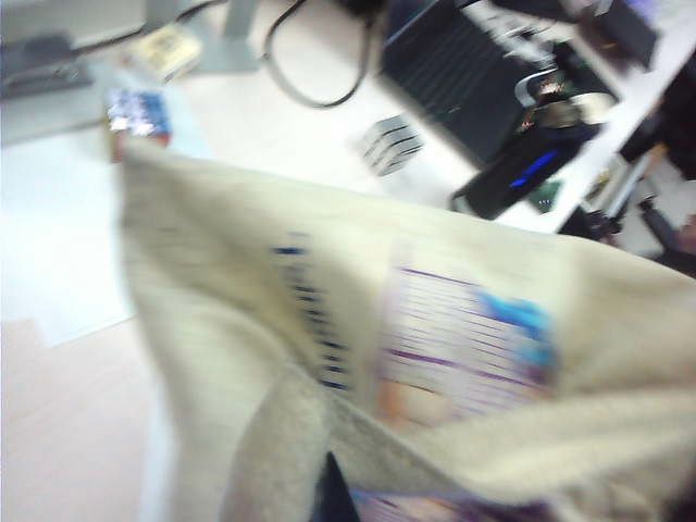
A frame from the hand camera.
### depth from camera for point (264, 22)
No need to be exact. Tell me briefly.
Looks like 78 cm.

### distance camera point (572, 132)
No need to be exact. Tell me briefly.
It's roughly 59 cm from the lens.

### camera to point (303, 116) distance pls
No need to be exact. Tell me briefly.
It's 72 cm away.

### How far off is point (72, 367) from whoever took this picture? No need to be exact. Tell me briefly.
45 cm from the camera.

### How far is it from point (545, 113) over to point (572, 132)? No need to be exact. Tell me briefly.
Around 4 cm, point to point.

